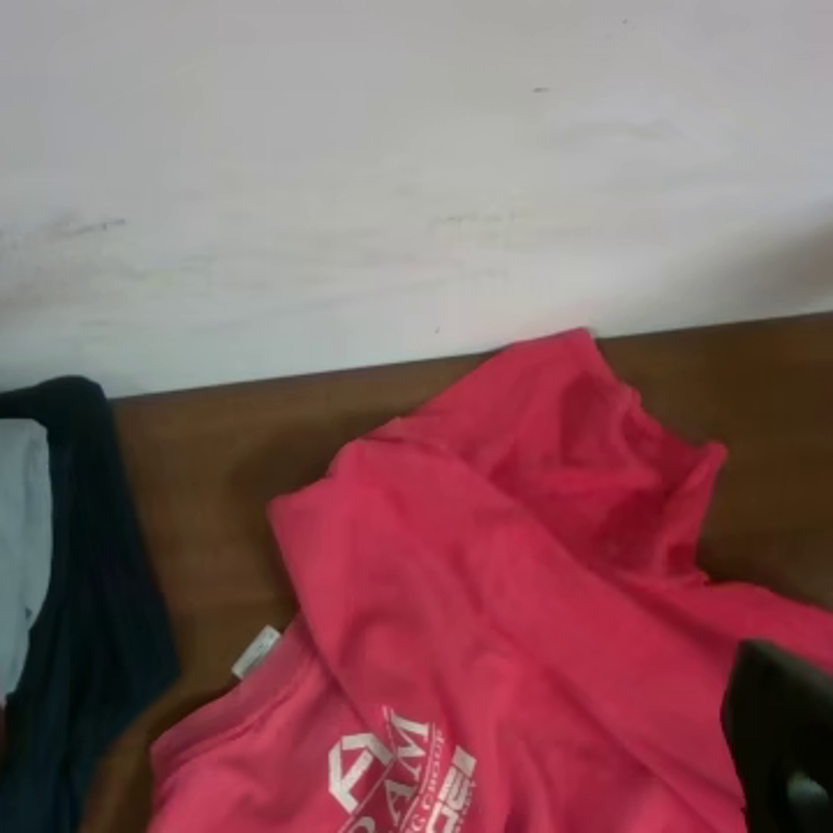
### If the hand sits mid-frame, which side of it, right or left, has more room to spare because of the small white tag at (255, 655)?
right

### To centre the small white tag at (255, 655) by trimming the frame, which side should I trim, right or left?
right

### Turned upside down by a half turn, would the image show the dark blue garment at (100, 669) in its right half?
yes

